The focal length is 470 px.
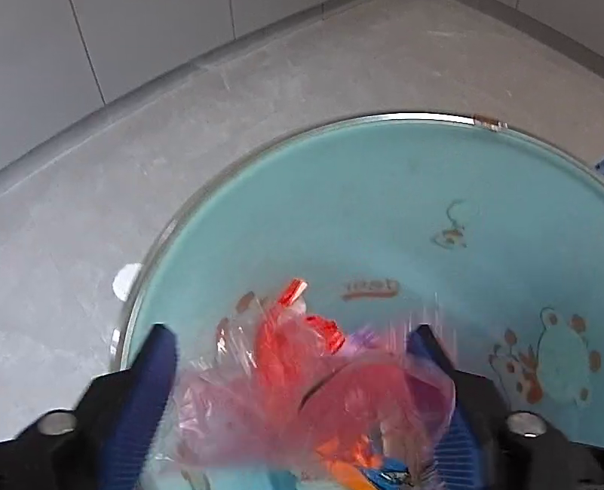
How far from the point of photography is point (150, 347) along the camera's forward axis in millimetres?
102

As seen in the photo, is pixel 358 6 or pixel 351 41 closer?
pixel 351 41

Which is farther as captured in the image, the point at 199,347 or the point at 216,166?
the point at 216,166

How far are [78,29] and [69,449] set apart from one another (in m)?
1.000

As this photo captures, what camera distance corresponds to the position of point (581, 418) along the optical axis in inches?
7.89

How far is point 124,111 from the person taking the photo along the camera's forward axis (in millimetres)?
1084

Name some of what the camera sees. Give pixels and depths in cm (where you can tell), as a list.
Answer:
- teal basin (365,206): 23.2 cm
- crumpled red plastic bag (289,402)

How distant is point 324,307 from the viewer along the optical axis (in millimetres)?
296

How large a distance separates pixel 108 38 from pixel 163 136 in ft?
0.909

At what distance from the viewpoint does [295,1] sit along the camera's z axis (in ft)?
3.988

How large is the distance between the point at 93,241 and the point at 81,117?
0.321 metres

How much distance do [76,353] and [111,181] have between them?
0.411 metres

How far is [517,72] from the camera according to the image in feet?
4.061

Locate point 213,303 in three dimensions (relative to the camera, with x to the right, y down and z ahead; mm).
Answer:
(-39, 26, 203)

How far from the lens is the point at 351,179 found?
215mm

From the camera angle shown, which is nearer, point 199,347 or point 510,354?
point 199,347

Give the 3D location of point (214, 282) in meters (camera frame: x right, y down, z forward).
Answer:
(-0.037, 0.016, 0.196)

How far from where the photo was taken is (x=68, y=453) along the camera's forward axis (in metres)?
0.067
